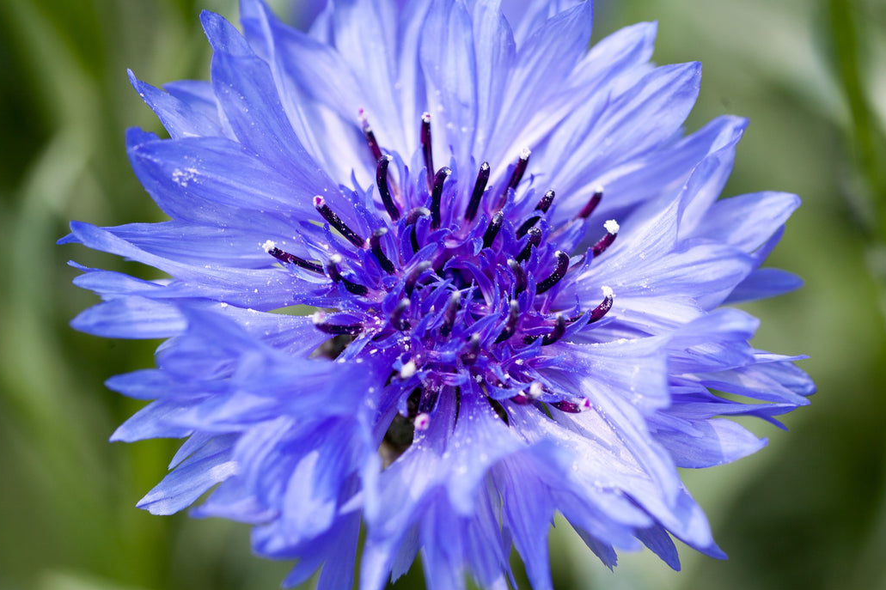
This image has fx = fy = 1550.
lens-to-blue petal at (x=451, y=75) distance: 91 millimeters
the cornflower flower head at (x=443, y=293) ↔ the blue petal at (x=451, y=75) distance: 13 millimeters
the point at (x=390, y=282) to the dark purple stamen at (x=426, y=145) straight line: 9 millimeters
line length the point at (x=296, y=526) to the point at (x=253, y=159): 22 millimeters
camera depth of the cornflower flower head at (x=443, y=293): 89 millimeters
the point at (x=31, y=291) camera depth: 117 millimeters
